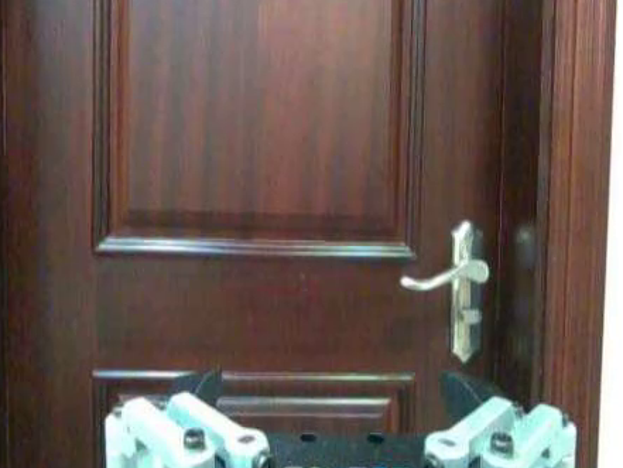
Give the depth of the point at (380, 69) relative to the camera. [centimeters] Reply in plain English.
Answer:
62.3 cm, roughly.
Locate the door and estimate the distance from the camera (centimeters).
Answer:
(260, 98), 61.7 cm
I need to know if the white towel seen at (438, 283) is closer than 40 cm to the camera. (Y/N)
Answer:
There isn't a white towel in this view.
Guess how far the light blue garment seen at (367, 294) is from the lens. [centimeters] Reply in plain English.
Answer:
I'd need a view that shows the light blue garment, and this one doesn't.
